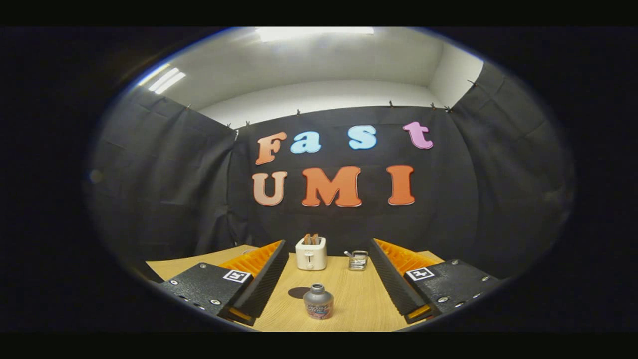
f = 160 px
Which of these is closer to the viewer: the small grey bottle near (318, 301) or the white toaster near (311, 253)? small grey bottle
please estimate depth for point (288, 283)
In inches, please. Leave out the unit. 22.5
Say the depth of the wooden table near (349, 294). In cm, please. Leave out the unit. 48.4
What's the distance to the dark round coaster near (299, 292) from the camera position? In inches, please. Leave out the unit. 19.2
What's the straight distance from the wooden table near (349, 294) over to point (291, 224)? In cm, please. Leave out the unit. 64.2
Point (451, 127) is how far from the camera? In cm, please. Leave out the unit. 87.8
